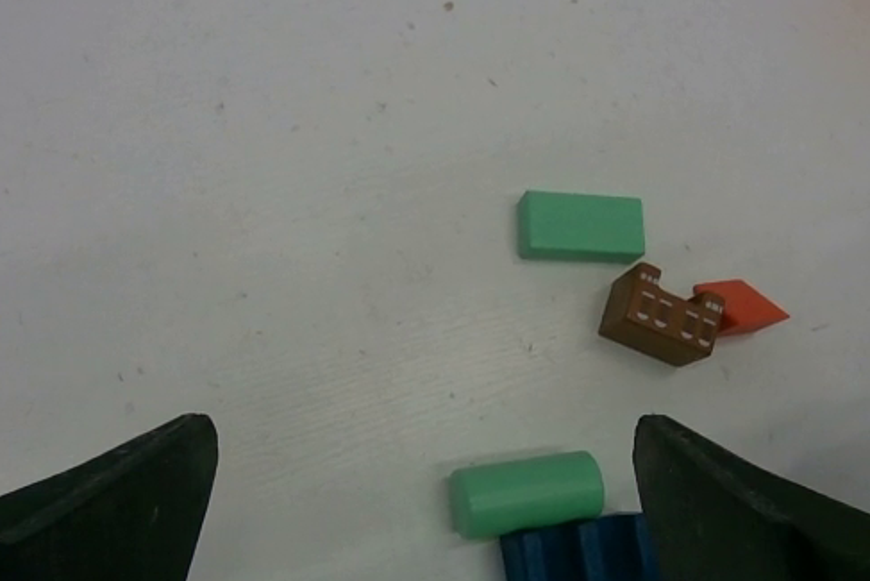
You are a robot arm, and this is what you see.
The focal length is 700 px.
Query: Scanning the image column by column from left to right, which do you reach first, the red wedge or the green cylinder seen at [524, 492]?
[A] the red wedge
[B] the green cylinder
Result: [B] the green cylinder
Query: Camera's view: is rightward or leftward the way to push the green flat block seen at [581, 226] so it ends up touching the red wedge?
[A] rightward
[B] leftward
Result: [A] rightward
Query: If a horizontal line sweeps down the photo from its top edge, which would it touch first, the green cylinder seen at [524, 492] or the red wedge?
[A] the red wedge
[B] the green cylinder
Result: [A] the red wedge
Query: If this photo were rotated 90 degrees counterclockwise, would the green cylinder seen at [524, 492] be below or above the brown block seen at [661, 315]?
[A] above
[B] below
Result: [B] below
Query: If a wipe transition reveals the image starting from the left edge, is the gripper revealed before or after the blue notched block seen at [579, 560]?
[A] before
[B] after
Result: [A] before
